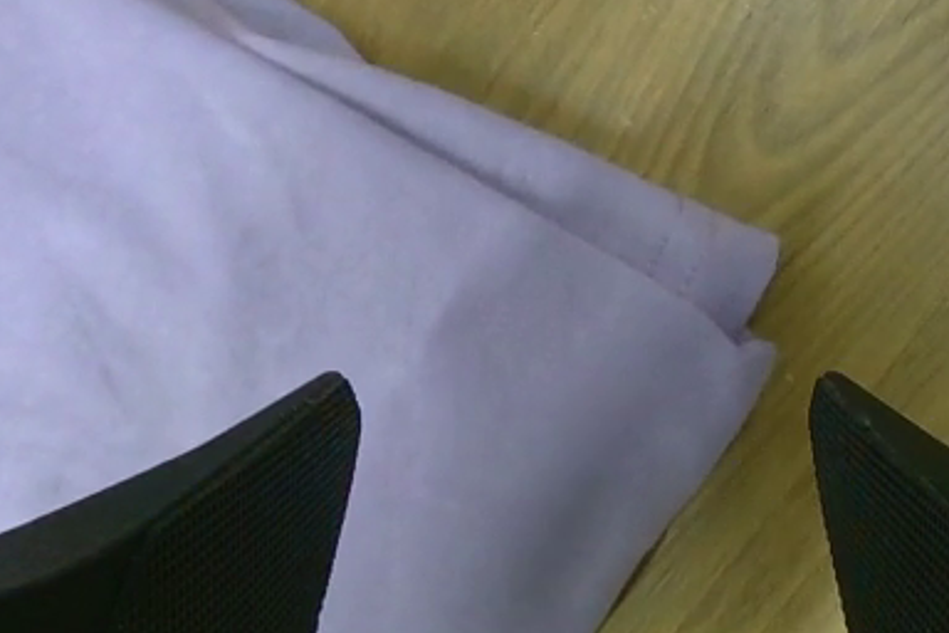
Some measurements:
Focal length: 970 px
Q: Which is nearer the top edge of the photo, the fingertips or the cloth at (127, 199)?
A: The cloth at (127, 199).
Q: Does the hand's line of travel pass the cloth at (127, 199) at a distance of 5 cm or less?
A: No.
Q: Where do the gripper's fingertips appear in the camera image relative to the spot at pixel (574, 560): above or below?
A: Above.
